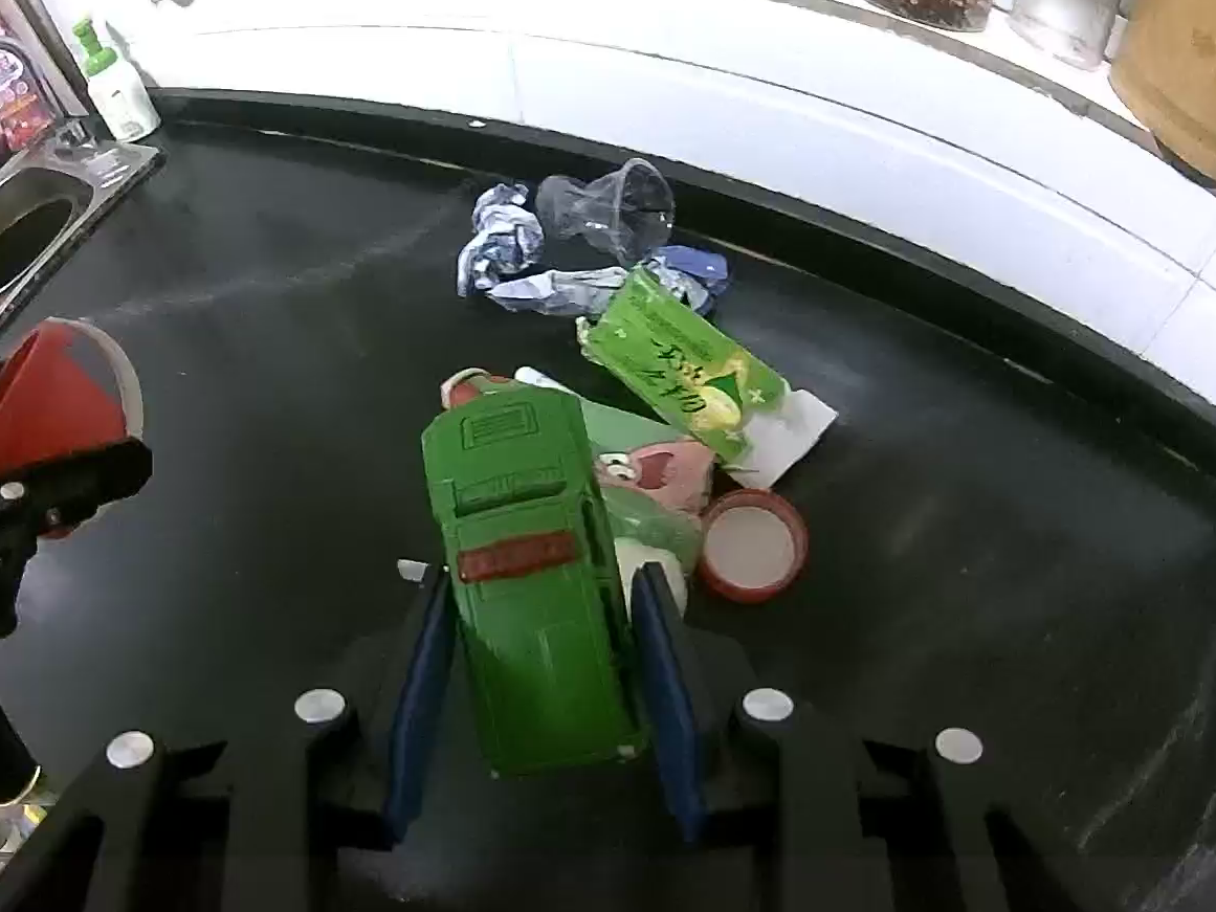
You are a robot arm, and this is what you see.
**Question:** To pick up the green toy truck, how wide is it across in mm? Reply in plain English.
**Answer:** The width of the green toy truck is 30 millimeters.

**Question:** Give me the depth of the red lid. Answer in mm. Reply in plain English.
**Answer:** The red lid sits 285 millimeters from the camera.

**Question:** Order the green toy truck and the cup by distance to the camera: which is closest? Reply in plain English.
**Answer:** For the green toy truck versus the cup, closer to the camera is the green toy truck.

